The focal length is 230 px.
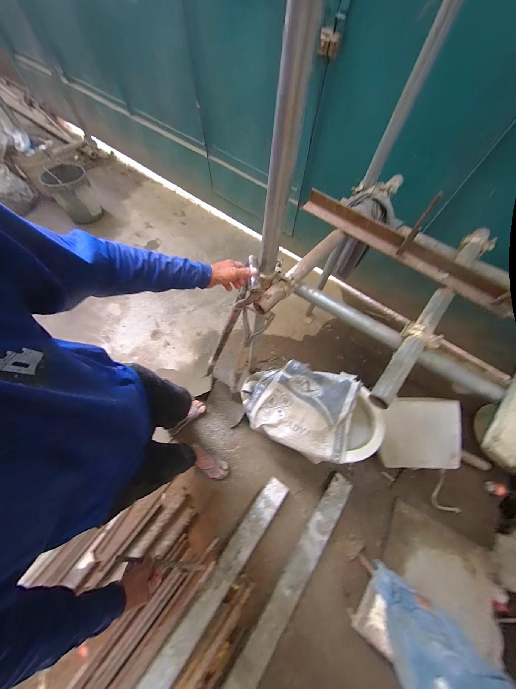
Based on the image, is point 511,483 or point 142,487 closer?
point 142,487

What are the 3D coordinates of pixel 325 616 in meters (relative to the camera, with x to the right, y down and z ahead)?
(0.294, 1.175, 0.996)

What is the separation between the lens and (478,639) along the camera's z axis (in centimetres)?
100.4

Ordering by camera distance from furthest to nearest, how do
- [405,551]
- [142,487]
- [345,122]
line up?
1. [345,122]
2. [405,551]
3. [142,487]

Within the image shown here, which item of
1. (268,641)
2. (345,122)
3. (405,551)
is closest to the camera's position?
(268,641)

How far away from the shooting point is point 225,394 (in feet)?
4.230

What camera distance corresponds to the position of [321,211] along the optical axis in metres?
0.754

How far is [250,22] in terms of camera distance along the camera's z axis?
104.2 centimetres

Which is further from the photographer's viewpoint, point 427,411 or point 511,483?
point 511,483

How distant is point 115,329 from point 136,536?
3.860 feet

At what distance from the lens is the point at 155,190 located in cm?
215.6

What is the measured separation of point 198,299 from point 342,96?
1380 millimetres

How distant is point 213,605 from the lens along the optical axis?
97.9 cm

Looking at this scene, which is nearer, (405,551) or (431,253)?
(431,253)

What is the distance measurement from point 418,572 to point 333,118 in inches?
93.46

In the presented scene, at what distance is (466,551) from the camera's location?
1.155 meters

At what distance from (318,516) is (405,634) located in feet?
1.403

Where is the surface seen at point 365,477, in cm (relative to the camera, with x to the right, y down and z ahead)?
(62.1, 75.9, 130.8)

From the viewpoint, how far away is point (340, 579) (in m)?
1.064

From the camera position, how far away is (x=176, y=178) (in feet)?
6.876

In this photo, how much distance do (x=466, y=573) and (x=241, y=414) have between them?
134.0 centimetres

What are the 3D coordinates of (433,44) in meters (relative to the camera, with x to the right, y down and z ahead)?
(0.557, -0.950, 0.697)

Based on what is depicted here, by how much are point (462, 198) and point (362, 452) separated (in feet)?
3.993
